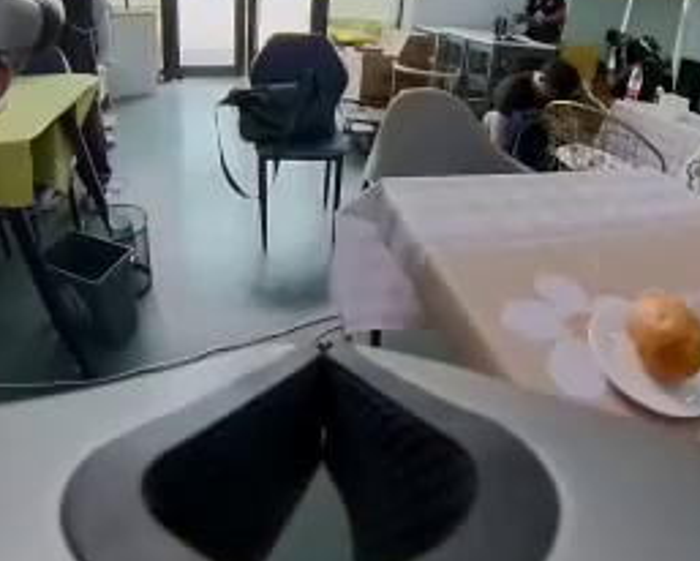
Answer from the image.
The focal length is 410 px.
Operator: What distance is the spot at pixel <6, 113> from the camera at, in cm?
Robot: 77.5 centimetres
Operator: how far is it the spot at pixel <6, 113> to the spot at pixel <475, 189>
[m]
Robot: 1.094 metres
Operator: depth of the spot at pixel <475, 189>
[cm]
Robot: 65.6 centimetres
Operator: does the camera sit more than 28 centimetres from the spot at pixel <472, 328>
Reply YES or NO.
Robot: YES
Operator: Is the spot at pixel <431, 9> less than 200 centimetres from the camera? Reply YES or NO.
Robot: NO
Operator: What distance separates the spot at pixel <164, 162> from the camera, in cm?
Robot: 228.8 centimetres
